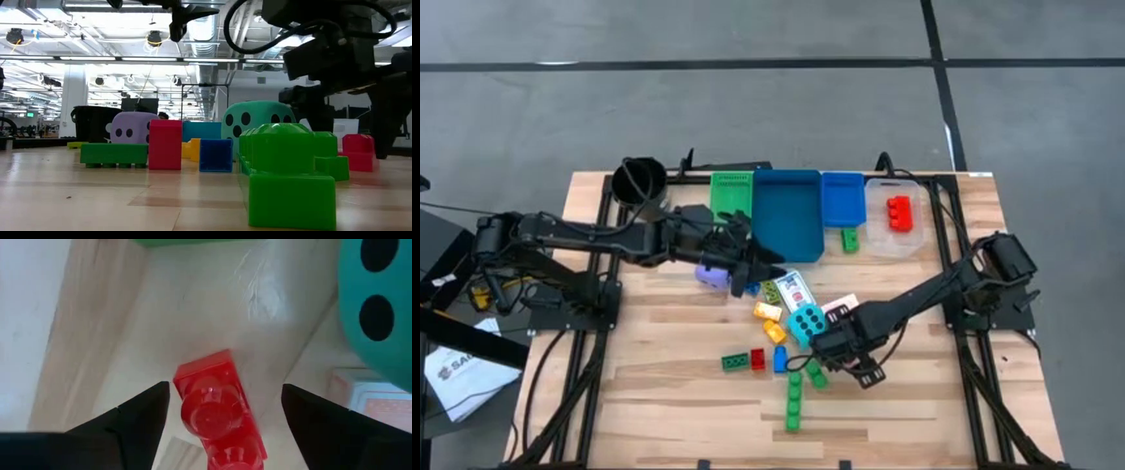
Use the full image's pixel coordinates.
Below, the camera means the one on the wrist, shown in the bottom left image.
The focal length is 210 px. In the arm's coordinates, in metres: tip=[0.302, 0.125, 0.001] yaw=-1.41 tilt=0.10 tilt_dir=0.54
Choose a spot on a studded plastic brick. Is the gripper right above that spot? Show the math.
Studded plastic brick: pixel (216, 409)
Going straight down, the gripper lands at: (226, 390)
Gap right in the picture ≈ -0.005 m
Gap up in the picture ≈ -0.001 m
Picture right, in the arm's axes = (cos(yaw), sin(yaw)) = (cos(-1.41), sin(-1.41)) = (0.160, -0.987)
Picture up, in the arm's axes = (-sin(yaw), cos(yaw)) = (0.987, 0.160)
Move = gap right × picture right + gap up × picture up = -0.005 × (0.160, -0.987) + (-0.001) × (0.987, 0.160) = (-0.002, 0.005) m
Target = tip + move = (0.302, 0.125) + (-0.002, 0.005) = (0.300, 0.130) m
Distance to move = √((-0.002)² + 0.005²) = 0.005 m
Lined up (within 0.02 m)? 0.005 < 0.02, so yes
